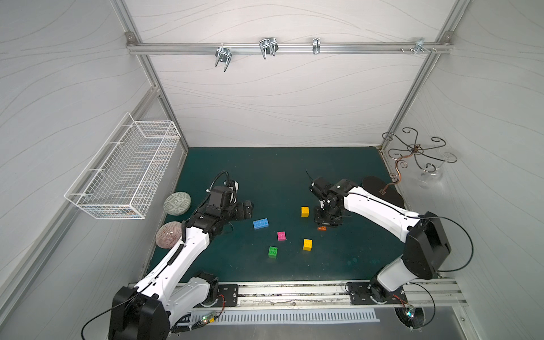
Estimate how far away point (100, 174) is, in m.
0.62
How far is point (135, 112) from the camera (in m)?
0.81
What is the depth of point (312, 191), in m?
0.72
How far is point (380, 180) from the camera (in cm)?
106.3
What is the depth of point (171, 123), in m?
0.77
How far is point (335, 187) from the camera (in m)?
0.62
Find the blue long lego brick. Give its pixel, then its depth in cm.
(258, 224), 91.6 cm
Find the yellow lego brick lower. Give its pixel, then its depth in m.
(307, 244), 0.835 m
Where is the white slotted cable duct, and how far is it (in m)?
(194, 317), 0.710 m
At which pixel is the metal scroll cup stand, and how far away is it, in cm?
(403, 154), 81.6 cm
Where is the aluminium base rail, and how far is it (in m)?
(426, 294), 0.683 m
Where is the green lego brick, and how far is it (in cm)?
(273, 251), 81.8 cm
